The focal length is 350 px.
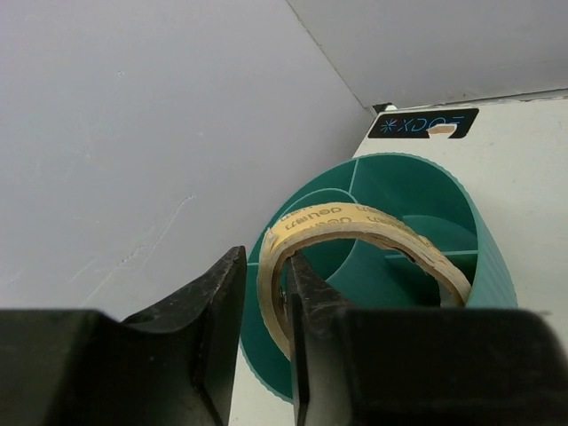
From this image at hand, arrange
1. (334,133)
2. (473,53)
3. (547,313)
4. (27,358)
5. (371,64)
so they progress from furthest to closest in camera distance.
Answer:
1. (334,133)
2. (371,64)
3. (473,53)
4. (547,313)
5. (27,358)

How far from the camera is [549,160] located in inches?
9.50

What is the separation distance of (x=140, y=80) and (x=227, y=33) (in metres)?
0.096

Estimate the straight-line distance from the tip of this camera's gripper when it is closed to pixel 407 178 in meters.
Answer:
0.118

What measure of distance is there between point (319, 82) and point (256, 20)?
96 mm

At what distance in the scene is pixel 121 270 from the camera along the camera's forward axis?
31.3 cm

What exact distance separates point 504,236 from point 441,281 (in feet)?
0.429

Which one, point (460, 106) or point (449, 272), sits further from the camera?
point (460, 106)

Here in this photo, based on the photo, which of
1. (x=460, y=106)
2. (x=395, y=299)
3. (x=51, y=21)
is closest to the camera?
(x=395, y=299)

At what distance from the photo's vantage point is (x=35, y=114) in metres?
0.258

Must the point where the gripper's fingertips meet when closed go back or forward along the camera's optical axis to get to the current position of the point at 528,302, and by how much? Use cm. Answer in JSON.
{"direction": "forward", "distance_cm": 5.4}

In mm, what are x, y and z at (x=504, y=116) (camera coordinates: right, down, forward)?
(188, -82, 285)

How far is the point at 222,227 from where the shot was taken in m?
0.361

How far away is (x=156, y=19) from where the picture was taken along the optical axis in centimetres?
29.1

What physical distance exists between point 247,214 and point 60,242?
6.82 inches

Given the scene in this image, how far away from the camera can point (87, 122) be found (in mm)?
277

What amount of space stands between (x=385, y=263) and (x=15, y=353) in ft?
0.512

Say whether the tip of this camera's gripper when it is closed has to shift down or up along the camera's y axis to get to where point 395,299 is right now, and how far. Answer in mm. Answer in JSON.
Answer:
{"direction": "down", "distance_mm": 25}

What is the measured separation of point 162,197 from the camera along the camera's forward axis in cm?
32.1

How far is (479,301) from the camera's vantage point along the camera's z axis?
0.140 m

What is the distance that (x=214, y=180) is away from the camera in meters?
0.346

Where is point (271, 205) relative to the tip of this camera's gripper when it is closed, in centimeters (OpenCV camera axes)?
(-0.2, -2.9, 24.0)

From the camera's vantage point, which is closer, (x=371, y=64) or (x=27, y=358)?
(x=27, y=358)

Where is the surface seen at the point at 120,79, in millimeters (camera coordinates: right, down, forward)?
(-129, -112, 284)

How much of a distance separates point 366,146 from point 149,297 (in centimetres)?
33.3

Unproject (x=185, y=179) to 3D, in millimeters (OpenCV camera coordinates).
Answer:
(-86, -35, 330)

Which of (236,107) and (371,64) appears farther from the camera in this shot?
(371,64)
